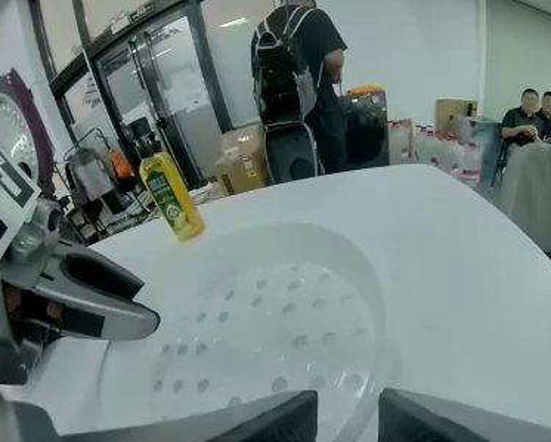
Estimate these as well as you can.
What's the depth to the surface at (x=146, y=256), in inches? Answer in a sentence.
The surface at (x=146, y=256) has a depth from the camera of 16.6 inches.
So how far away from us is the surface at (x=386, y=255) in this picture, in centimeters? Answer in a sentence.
The z-distance from the camera to the surface at (x=386, y=255) is 19.6 centimeters.
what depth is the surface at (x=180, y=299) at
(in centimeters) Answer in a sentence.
Measured from the camera, the surface at (x=180, y=299) is 27.3 centimeters away.
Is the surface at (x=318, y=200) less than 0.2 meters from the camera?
Nope
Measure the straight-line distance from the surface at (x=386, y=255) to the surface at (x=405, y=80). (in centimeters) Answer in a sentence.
In the real scene, the surface at (x=386, y=255) and the surface at (x=405, y=80) are separated by 296.7 centimeters, point to point.
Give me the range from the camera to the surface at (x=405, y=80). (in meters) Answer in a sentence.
Relative to the camera, the surface at (x=405, y=80) sits at a depth of 2.228 meters.
